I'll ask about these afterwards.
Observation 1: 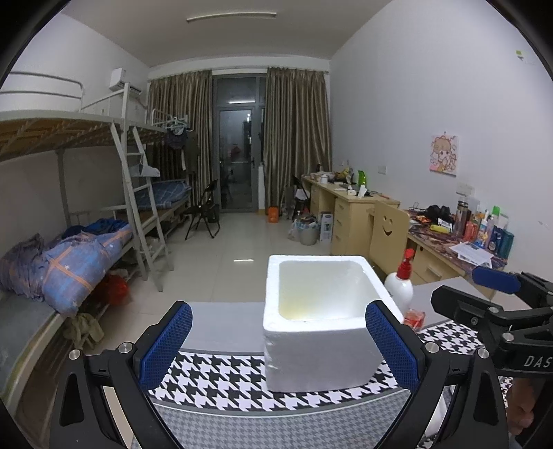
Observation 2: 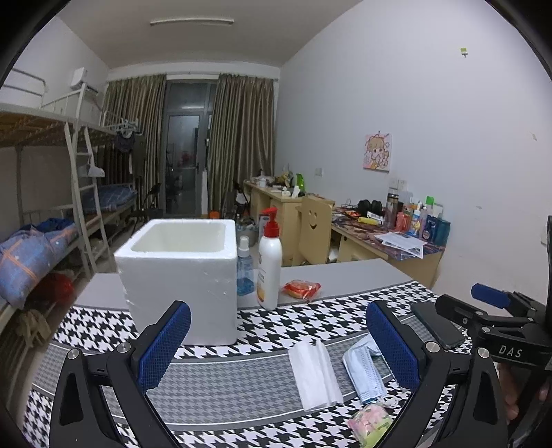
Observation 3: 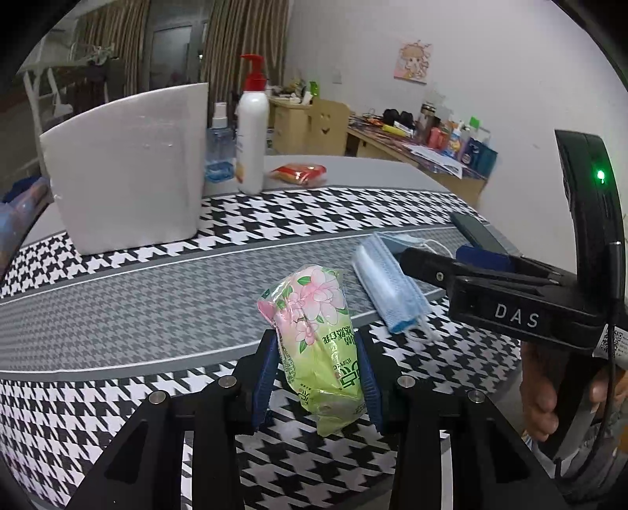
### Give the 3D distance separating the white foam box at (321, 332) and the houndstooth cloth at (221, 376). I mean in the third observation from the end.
21.2 centimeters.

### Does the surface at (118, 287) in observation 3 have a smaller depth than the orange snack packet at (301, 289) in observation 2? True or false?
True.

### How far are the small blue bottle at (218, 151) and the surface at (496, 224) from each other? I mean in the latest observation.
118.2 centimeters.

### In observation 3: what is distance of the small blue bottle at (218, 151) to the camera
31.4 centimeters.

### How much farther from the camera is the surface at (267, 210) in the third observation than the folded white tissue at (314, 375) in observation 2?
5.4 centimeters.

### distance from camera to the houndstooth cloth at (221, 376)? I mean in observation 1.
29.8 centimeters.

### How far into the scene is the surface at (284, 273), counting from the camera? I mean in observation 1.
35.8 centimeters.

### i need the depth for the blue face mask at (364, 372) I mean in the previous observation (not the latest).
23.6 centimeters.

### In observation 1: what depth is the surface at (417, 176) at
150.2 centimeters.

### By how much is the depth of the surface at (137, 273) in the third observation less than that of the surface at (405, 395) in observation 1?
4.7 centimeters.

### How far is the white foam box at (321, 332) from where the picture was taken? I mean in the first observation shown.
21.2 centimeters.

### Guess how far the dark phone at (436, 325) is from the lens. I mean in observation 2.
33.3 centimeters.

